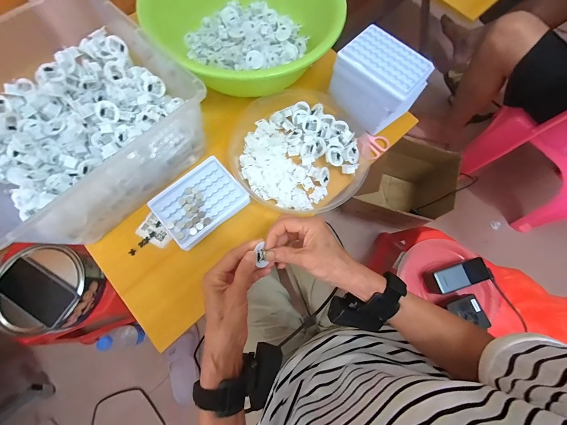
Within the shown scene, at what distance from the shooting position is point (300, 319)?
1.665 feet

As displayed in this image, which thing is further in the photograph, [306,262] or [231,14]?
[231,14]

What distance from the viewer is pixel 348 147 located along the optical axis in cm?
44.6

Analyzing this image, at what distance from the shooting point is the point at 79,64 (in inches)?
16.89

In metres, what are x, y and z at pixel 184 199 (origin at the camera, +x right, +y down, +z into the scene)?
(-0.158, -0.020, 0.408)

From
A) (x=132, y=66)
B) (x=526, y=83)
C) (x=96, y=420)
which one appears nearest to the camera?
(x=132, y=66)

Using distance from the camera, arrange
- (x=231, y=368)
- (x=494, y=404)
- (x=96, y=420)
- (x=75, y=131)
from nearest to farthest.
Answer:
(x=494, y=404) < (x=231, y=368) < (x=75, y=131) < (x=96, y=420)

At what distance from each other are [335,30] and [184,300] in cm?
51.0

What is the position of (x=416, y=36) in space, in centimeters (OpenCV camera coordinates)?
(55.9, -73.9, 108.0)

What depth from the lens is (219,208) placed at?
407 mm

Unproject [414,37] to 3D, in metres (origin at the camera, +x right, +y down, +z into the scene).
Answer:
(0.553, -0.741, 1.087)

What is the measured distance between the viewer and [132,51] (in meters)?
0.423

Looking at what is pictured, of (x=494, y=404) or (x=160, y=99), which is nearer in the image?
(x=494, y=404)

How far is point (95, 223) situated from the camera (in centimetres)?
37.3

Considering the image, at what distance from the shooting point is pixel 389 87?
38.7 centimetres

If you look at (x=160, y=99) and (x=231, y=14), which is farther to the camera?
(x=231, y=14)

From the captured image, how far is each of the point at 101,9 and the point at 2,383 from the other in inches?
42.71

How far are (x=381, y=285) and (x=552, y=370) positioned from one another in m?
0.146

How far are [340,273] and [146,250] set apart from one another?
0.305m

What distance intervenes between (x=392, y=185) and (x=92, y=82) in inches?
36.88

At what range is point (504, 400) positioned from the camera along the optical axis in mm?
195

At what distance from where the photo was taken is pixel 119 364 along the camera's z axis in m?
0.809

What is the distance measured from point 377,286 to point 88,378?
3.168ft
